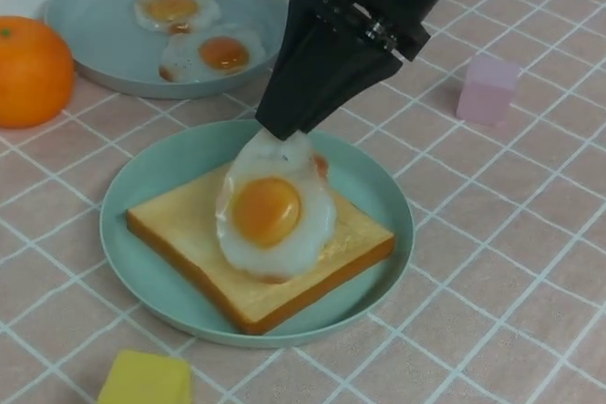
1. Suppose a toy car drives from the pink cube at (x=491, y=74) straight to the photo's right side. Does it have to cross the middle of the photo?
no
2. Would the pink cube at (x=491, y=74) be in the half of this photo touching the neighbouring image if the neighbour went on the right?
yes
